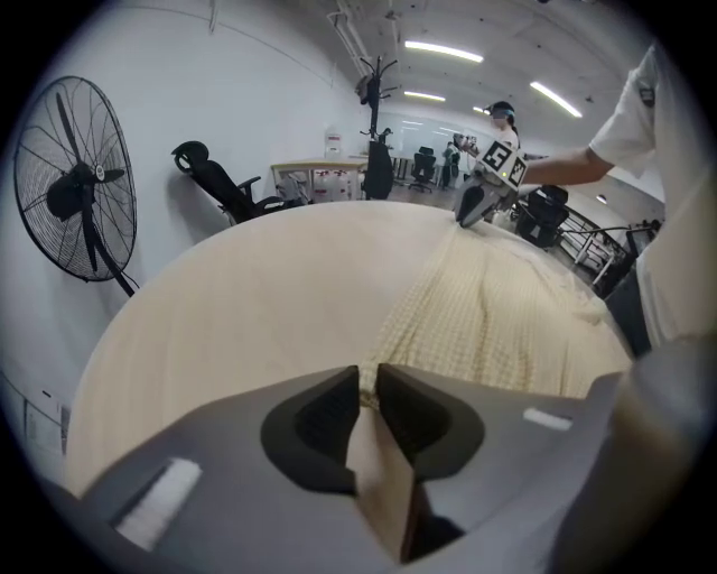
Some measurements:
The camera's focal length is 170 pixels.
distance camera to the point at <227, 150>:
92 centimeters
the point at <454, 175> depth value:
417 centimeters
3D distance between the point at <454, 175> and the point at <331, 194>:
404 centimeters
